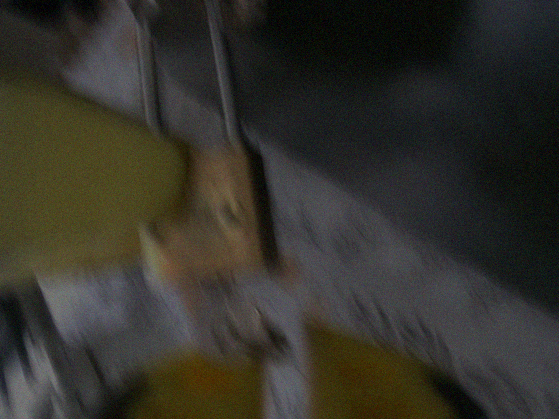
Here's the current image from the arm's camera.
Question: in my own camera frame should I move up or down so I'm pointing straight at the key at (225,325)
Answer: up

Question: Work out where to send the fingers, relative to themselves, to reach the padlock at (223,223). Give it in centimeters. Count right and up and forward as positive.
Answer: (-1.3, +4.1, -1.1)

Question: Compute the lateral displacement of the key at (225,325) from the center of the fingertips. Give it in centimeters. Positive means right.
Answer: -1.3

